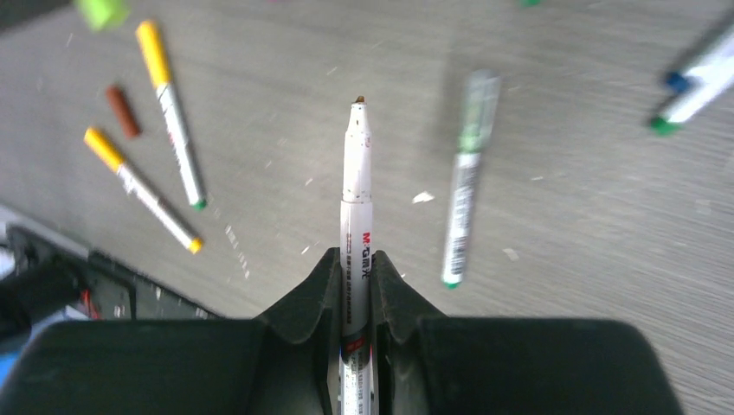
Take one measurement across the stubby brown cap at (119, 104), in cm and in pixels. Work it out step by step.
Actual size ~ 4.2 cm
Edge pixels: (110, 86), (135, 136)
Apparent size = sqrt((135 - 110)**2 + (136 - 86)**2) = 56 px
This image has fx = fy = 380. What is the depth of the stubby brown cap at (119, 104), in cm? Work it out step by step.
Depth = focal length * actual size / apparent size = 380 * 4.2 / 56 = 28.5 cm
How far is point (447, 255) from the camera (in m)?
0.239
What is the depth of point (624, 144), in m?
0.187
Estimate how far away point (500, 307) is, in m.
0.248
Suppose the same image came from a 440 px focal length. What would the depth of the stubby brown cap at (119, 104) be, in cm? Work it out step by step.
Depth = focal length * actual size / apparent size = 440 * 4.2 / 56 = 33.0 cm
